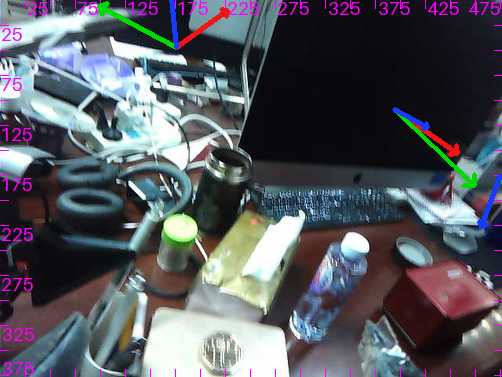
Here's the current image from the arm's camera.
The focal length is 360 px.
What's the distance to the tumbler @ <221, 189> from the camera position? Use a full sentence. Relative to the camera, the tumbler @ <221, 189> sits at a depth of 60.2 centimetres.
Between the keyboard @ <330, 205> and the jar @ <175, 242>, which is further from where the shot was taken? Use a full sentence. Of the two, the jar @ <175, 242> and the keyboard @ <330, 205>, the farther is the keyboard.
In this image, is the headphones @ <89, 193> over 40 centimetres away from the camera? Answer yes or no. yes
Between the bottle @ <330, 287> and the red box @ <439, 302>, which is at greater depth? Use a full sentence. Ranking the bottle @ <330, 287> and the red box @ <439, 302> by depth, the farther comes out as the red box.
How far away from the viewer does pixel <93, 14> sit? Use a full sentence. The camera is separated from pixel <93, 14> by 64.2 centimetres.
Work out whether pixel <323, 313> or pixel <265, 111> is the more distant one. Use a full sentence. Between pixel <323, 313> and pixel <265, 111>, the object deeper in the scene is pixel <265, 111>.
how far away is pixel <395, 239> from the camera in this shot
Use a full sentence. Judging by eye, pixel <395, 239> is 86.0 centimetres from the camera.
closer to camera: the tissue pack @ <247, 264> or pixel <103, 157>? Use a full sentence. Out of the tissue pack @ <247, 264> and pixel <103, 157>, closest to the camera is the tissue pack @ <247, 264>.
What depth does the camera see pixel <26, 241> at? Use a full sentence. Judging by eye, pixel <26, 241> is 27.8 centimetres from the camera.
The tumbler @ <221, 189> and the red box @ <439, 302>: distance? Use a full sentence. A string stretched from the tumbler @ <221, 189> to the red box @ <439, 302> would measure 38.6 centimetres.
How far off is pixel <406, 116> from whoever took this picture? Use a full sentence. The picture puts pixel <406, 116> at a depth of 75.8 centimetres.
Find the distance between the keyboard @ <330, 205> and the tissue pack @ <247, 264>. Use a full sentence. The real-world distance between the keyboard @ <330, 205> and the tissue pack @ <247, 264> is approximately 43.4 centimetres.
